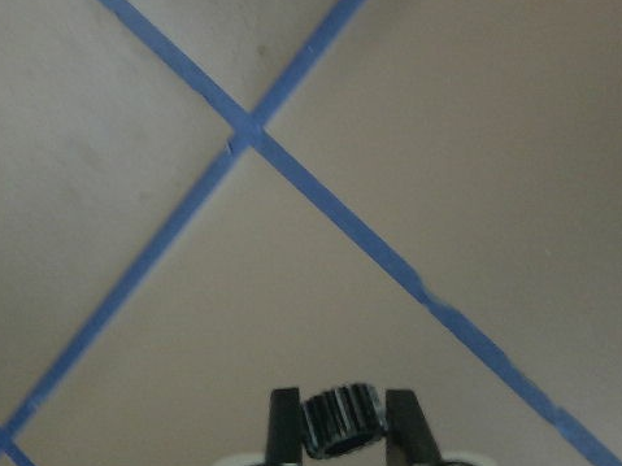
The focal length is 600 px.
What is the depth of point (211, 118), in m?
0.297
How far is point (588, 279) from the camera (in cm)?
25.9
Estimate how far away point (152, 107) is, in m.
0.305
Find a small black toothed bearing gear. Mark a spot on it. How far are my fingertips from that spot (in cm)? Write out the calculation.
Where the fingertips would meet: pixel (343, 427), depth ≈ 16.0 cm
Small black toothed bearing gear: pixel (344, 423), depth ≈ 13.7 cm
Forward = object depth - fingertip depth = 13.7 - 16.0 = -2.3 cm
Right of the fingertips ≈ -0.1 cm
Down from the fingertips ≈ -0.9 cm
Straight-line distance = sqrt(forward^2 + right^2 + down^2) = sqrt((-2.3)^2 + (-0.1)^2 + (-0.9)^2) = 2.5 cm
